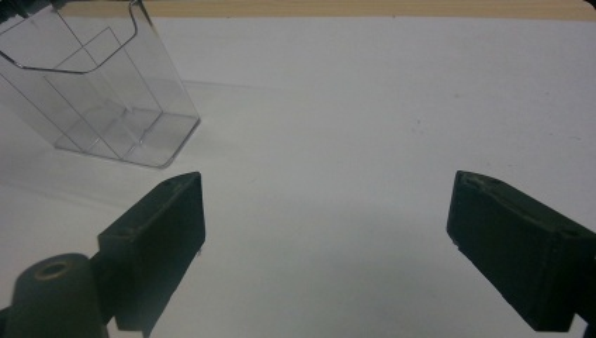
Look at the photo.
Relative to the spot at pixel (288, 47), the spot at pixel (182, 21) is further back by 7.7 centimeters.
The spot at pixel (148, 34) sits 18.9 centimeters from the camera.
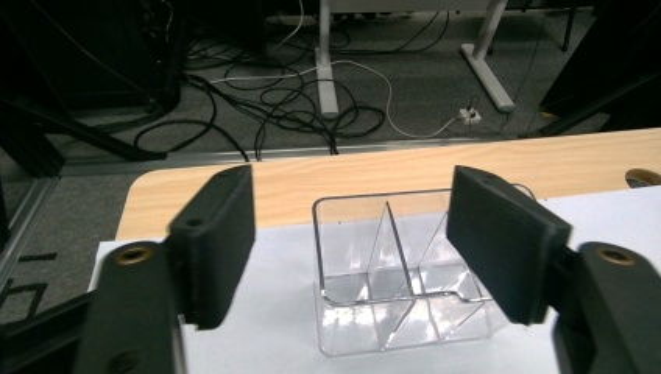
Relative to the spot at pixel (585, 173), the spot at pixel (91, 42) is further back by 62.5 centimeters.
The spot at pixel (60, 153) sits 109.7 centimeters from the camera.
